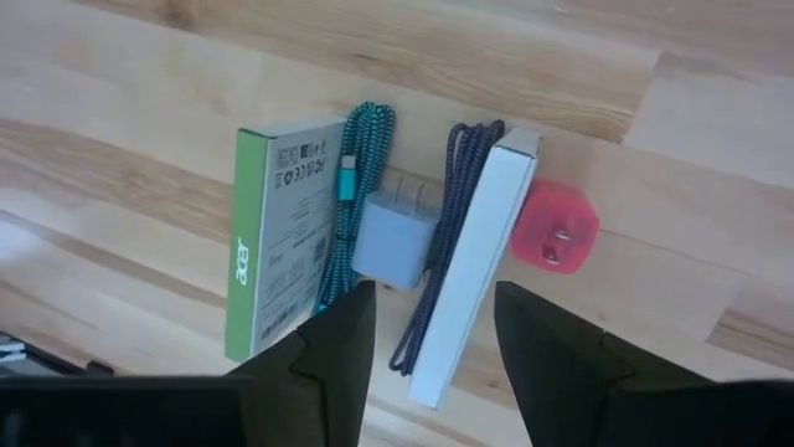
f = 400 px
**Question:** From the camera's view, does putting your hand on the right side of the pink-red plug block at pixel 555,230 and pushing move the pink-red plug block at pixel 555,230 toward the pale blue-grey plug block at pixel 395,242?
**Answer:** Yes.

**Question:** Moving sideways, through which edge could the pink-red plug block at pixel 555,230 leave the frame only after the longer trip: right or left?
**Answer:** Left.

